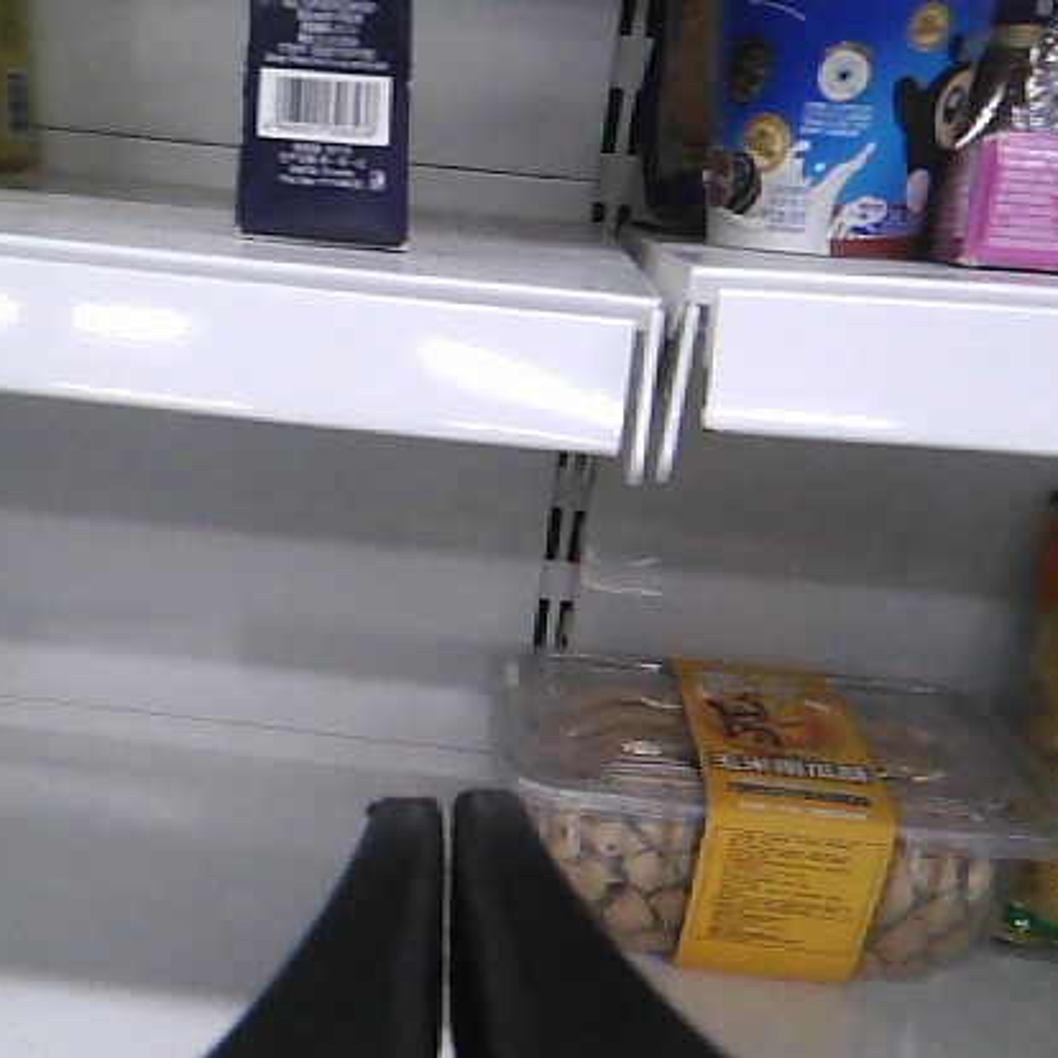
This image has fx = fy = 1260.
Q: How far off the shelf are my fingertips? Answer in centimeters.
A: The drop is 26.0 cm.
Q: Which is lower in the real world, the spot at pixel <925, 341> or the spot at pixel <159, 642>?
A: It's the spot at pixel <159, 642>.
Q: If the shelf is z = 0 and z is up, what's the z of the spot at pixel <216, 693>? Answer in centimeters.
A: It's 3.4 cm up.
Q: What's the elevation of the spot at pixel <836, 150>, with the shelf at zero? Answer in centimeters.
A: It's 33.2 cm up.
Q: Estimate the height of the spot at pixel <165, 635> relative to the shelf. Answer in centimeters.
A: Its height is 6.5 cm.
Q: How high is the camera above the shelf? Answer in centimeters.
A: The camera is at 32.8 cm.
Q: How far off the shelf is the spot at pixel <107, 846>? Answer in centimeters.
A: It's 0.0 cm up.
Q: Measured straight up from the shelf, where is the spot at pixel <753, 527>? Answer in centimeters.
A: It's 15.7 cm up.
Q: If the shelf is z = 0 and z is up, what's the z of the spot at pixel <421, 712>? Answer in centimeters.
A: It's 3.6 cm up.
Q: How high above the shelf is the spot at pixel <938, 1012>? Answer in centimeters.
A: Its height is 0.0 cm.
